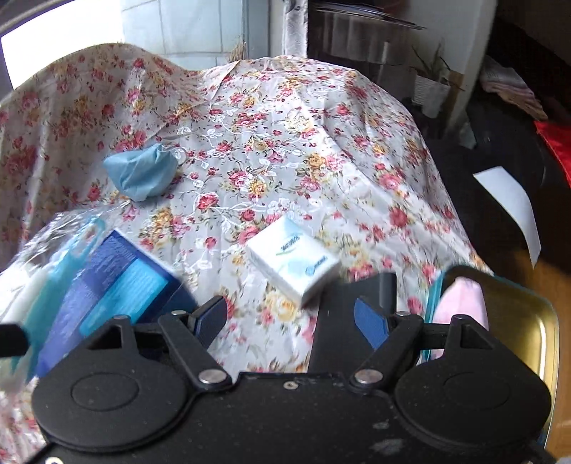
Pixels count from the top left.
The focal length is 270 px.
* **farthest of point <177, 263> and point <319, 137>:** Point <319, 137>.
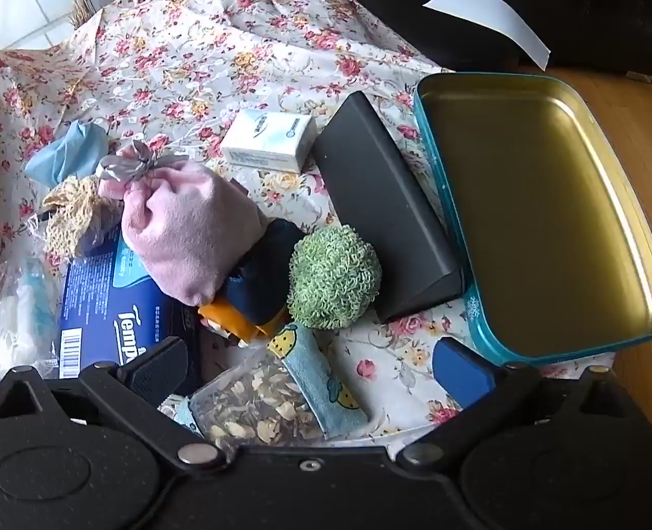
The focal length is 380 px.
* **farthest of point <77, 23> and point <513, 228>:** Point <77, 23>.
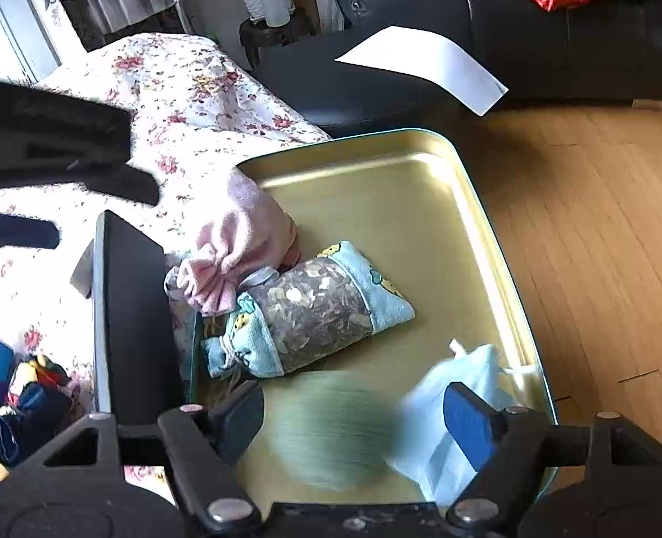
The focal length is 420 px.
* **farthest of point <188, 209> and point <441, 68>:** Point <441, 68>.
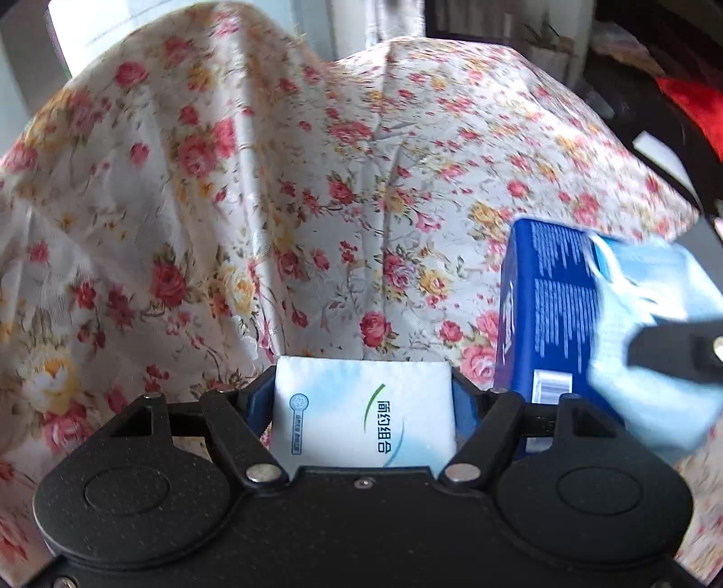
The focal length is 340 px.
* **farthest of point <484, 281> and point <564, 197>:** Point <564, 197>.
